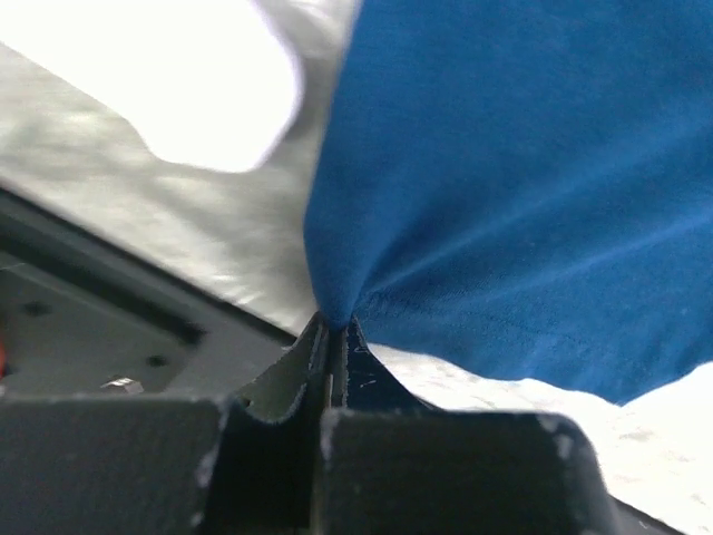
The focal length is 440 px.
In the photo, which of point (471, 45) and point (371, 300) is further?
point (371, 300)

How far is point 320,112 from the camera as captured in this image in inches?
4.23

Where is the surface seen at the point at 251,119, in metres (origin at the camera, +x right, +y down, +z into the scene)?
(-0.020, -0.030, 0.085)

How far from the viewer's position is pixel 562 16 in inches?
3.69

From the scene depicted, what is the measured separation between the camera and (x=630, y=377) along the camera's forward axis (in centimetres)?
17.0

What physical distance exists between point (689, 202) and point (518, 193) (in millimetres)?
47

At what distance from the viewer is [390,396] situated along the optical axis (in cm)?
8.0

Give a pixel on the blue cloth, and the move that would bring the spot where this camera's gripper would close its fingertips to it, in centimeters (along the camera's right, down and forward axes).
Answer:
(501, 190), offset (4.6, -4.0, -3.1)

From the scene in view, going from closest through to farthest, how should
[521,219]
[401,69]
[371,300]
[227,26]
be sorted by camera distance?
[227,26], [401,69], [521,219], [371,300]

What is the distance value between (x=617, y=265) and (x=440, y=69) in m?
0.087

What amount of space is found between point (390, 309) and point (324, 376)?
0.199 feet

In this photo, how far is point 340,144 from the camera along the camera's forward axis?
0.369 ft

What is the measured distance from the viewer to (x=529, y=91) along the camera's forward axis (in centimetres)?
10.4

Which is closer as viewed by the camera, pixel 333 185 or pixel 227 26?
pixel 227 26

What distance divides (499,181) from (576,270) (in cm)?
4.4

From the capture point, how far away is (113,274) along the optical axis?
14.0 centimetres

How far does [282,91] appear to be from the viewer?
0.279ft

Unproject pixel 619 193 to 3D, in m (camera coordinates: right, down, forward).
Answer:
(0.073, -0.021, 0.119)
